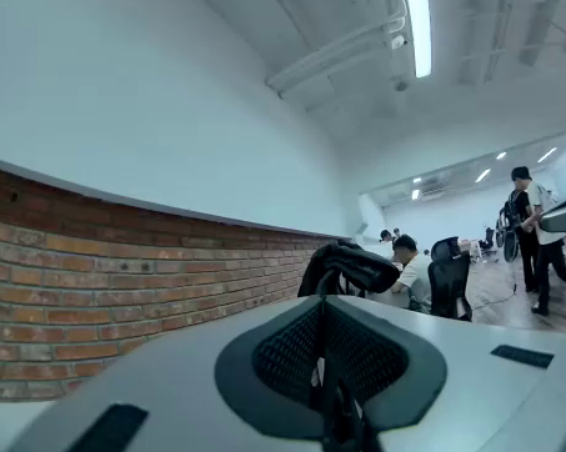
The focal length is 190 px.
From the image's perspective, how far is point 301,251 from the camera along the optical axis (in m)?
1.68

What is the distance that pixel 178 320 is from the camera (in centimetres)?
75.3

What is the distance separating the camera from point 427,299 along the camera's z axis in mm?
1339

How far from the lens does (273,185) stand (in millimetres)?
1315

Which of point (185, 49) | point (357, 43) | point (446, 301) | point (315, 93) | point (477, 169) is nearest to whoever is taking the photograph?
point (185, 49)

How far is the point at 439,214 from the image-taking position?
158.28 inches

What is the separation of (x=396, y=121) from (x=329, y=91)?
1.38m

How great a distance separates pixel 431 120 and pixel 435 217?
3.08 metres

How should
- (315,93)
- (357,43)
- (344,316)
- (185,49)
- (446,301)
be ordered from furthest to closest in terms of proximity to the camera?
(315,93), (446,301), (357,43), (185,49), (344,316)

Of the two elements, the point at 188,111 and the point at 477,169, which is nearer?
the point at 188,111

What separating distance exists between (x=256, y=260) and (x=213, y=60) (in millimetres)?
1342

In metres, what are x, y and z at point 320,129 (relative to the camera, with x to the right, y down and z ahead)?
(0.515, -1.412, 2.477)

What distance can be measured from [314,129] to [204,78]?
168.2cm

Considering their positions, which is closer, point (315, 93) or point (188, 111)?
point (188, 111)

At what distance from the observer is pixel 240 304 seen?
41.12 inches

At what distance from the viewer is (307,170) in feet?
6.04

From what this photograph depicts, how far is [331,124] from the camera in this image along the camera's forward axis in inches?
96.97

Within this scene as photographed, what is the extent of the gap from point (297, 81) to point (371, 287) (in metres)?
1.83

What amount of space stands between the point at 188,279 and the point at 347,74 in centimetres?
237.1

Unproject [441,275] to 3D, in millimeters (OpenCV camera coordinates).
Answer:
(1181, 416, 1117)

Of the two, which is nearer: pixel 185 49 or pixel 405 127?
pixel 185 49

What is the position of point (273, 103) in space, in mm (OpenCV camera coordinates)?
(-124, -1100, 1500)

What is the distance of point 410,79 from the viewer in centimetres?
141.2
